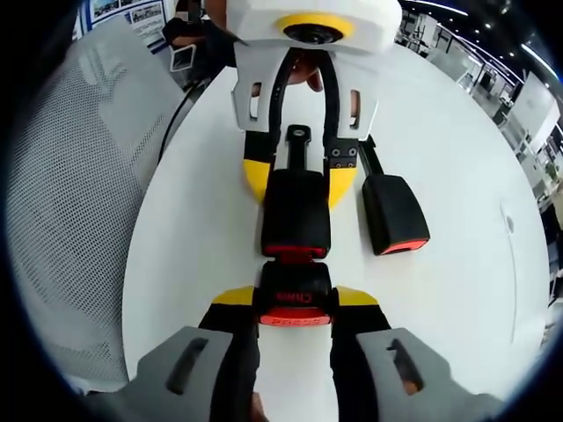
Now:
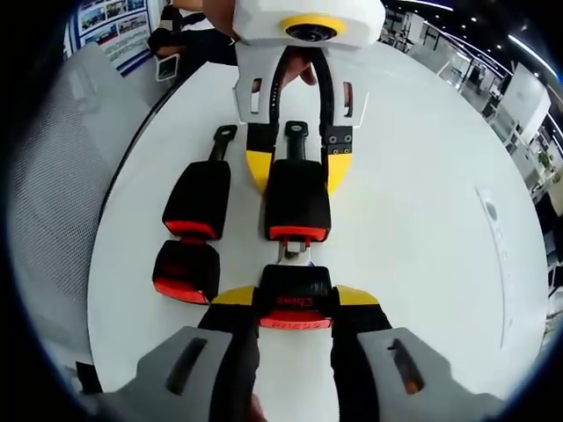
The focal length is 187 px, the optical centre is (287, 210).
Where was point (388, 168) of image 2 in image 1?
[441, 186]
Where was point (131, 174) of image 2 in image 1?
[174, 171]
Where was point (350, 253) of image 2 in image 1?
[423, 265]
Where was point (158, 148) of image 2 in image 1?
[208, 141]
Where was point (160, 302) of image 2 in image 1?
hidden
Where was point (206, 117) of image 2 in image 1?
hidden
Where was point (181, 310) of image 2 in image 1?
[274, 337]
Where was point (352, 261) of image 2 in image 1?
[425, 272]
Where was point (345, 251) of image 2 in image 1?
[420, 263]
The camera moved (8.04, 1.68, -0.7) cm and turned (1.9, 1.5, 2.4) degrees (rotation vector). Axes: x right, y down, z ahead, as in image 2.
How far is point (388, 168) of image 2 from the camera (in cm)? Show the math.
Same point in image 1: (441, 186)
Lens distortion: too large to triangulate
Depth ≈ 20.5 cm
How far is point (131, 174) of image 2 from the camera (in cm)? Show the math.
Same point in image 1: (174, 171)
Lens distortion: too large to triangulate
Depth ≈ 19.0 cm
